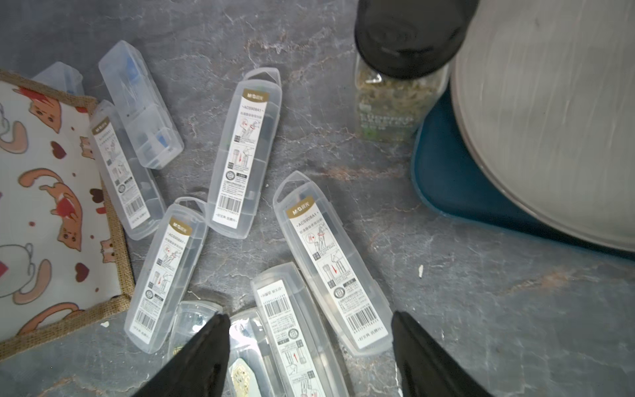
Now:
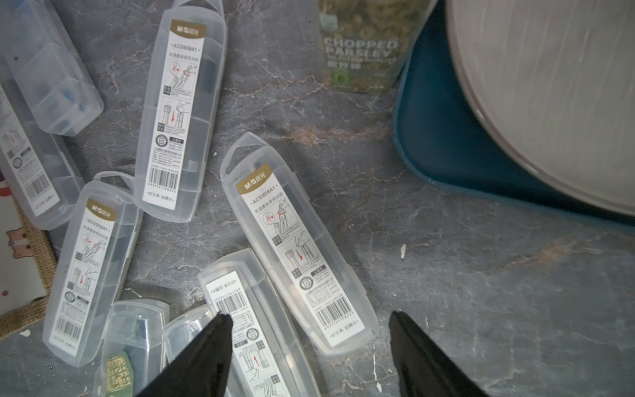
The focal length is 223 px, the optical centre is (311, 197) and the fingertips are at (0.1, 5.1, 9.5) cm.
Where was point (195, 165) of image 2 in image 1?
[254, 194]
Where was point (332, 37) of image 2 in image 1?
[366, 113]
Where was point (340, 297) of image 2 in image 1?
[367, 306]
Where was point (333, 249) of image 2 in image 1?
[362, 266]
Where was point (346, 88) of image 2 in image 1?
[373, 139]
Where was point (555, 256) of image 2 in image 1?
[557, 282]
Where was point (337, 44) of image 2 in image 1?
[369, 117]
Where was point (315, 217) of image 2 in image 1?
[347, 239]
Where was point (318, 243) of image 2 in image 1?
[350, 260]
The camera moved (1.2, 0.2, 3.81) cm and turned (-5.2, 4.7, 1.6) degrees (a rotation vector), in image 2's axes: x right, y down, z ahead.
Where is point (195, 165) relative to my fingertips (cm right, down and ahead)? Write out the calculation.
Match in image 1: (254, 194)
Lens distortion: small
With the camera's turn undone = (254, 194) rotated by (5.2, -4.7, -1.6) degrees = (233, 175)
Disparity in x = 233 - 195 = 38 px
Pixels from centre = 233 - 311 = -78 px
Depth = (focal length * move right - pixels from centre * move ahead) / disparity = (223 * 1.2 - (-78) * 3.81) / 38 = (267.6 - (-297.18)) / 38 = 564.78 / 38 = 14.9 cm
Right of the camera = (x - centre x) * depth / focal length = (195 - 311) * 14.9 / 223 = -7.8 cm
Down from the camera = (y - centre y) * depth / focal length = (165 - 197) * 14.9 / 223 = -2.1 cm
Offset = (right, down, depth) - fingertips = (-7.8, -2.1, 14.9) - (0.1, 5.1, 9.5) = (-7.9, -7.2, 5.4) cm
Between the fingers? no
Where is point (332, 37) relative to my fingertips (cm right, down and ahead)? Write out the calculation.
Match in image 1: (366, 113)
Lens distortion: small
With the camera's turn undone = (366, 113) rotated by (5.2, -4.7, -1.6) degrees = (346, 89)
Disparity in y = 89 - 37 = 52 px
Pixels from centre = 89 - 197 = -108 px
Depth = (focal length * move down - pixels from centre * move ahead) / disparity = (223 * 0.2 - (-108) * 3.81) / 52 = (44.6 - (-411.48)) / 52 = 456.08 / 52 = 8.8 cm
Right of the camera ≈ 0.8 cm
Down from the camera ≈ -5.9 cm
Offset = (right, down, depth) - fingertips = (0.8, -5.9, 8.8) - (0.1, 5.1, 9.5) = (0.7, -11.0, -0.7) cm
Between the fingers? no
